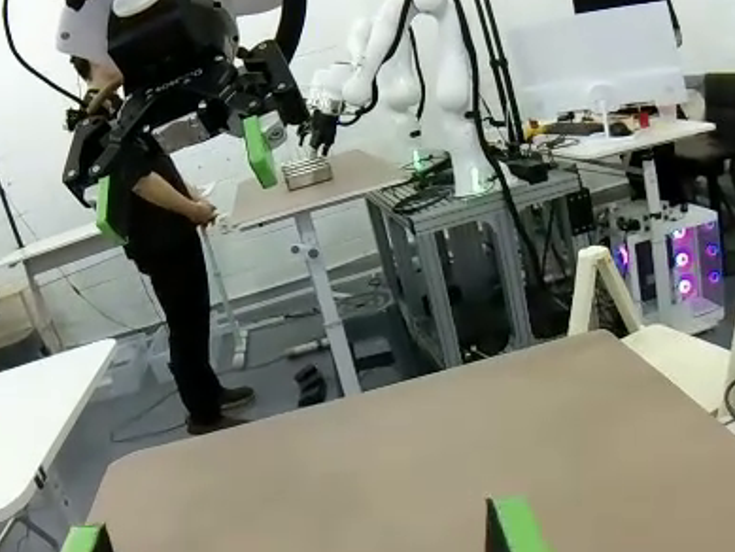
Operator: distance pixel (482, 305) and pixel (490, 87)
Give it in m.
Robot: 0.98 metres
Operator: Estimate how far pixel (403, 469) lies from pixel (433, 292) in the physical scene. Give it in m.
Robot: 1.72 metres
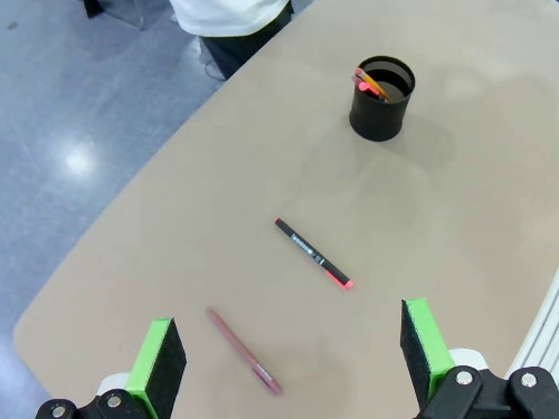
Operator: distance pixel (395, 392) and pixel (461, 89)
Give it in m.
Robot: 0.49 metres
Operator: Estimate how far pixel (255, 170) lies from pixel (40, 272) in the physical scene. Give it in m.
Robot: 1.43 metres
